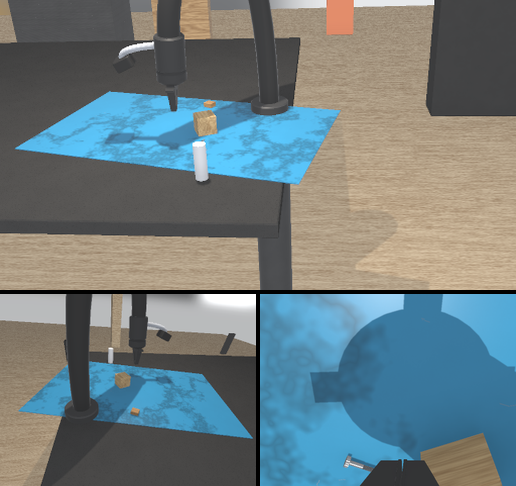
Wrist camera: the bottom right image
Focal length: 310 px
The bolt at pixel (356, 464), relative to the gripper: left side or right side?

left

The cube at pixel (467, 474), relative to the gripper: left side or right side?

right

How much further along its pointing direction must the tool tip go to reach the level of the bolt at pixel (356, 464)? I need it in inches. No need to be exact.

approximately 2 in

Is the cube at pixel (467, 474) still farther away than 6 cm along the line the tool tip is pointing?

no

